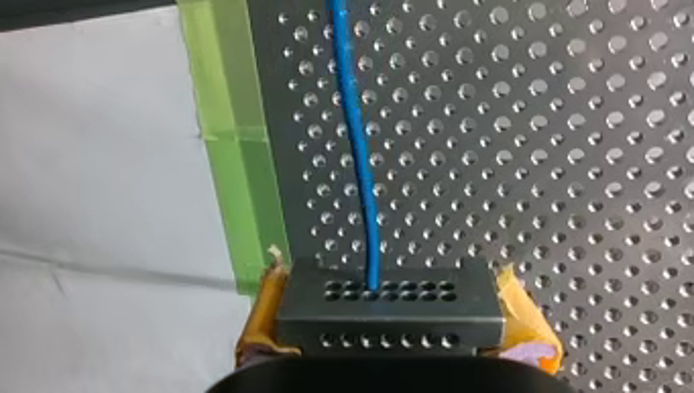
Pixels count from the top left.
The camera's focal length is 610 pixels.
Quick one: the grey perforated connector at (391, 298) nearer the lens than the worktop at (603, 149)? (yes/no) Yes
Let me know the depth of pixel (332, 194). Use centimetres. Looks like 40.8cm.
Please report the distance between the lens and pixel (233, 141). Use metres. Its depth is about 0.423m.
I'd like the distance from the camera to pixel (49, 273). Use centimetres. Estimated at 54.5cm.
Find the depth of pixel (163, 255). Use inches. That's 19.1in.
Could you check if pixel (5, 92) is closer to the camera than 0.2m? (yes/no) No
